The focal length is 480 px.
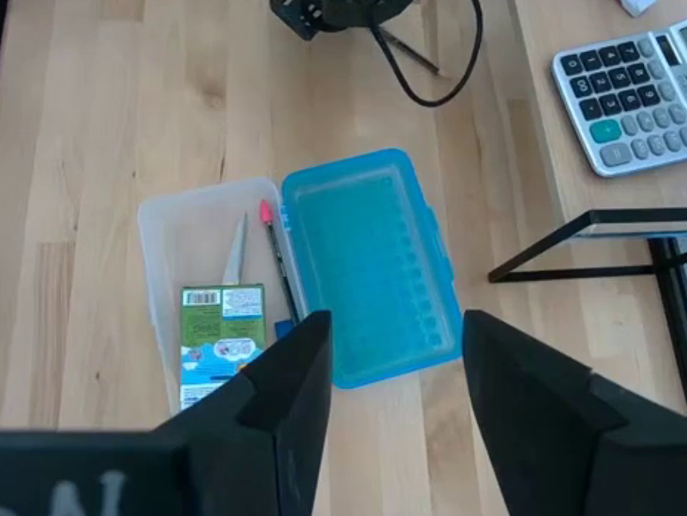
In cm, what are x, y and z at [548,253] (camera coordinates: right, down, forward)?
(22.9, -0.5, 52.8)

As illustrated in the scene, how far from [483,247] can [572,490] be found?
1.556 feet

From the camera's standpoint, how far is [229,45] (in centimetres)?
54.6

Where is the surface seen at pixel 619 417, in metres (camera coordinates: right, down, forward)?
(0.035, 0.020, 0.060)

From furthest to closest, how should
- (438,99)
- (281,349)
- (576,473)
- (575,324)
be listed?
1. (438,99)
2. (575,324)
3. (281,349)
4. (576,473)

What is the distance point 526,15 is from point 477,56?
0.562ft

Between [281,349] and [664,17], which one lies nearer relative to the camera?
[281,349]

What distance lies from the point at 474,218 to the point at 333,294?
0.602 feet

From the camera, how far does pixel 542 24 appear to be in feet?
1.387

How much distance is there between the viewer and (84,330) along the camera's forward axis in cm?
43.6

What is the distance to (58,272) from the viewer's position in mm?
447

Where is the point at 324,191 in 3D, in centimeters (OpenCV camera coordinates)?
(-2.0, -7.0, 50.2)

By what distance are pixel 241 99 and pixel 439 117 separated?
0.748ft

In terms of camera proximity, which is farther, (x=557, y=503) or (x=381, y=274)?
(x=381, y=274)

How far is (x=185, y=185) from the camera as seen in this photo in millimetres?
490

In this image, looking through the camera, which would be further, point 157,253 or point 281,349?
point 157,253

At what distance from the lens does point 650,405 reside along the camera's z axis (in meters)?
0.063

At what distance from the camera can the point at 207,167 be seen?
1.636 ft

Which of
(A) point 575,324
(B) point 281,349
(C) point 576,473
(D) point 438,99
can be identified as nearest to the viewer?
(C) point 576,473

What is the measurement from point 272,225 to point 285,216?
0.055 feet

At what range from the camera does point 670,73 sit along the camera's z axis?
15.50 inches

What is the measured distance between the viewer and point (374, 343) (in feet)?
1.516
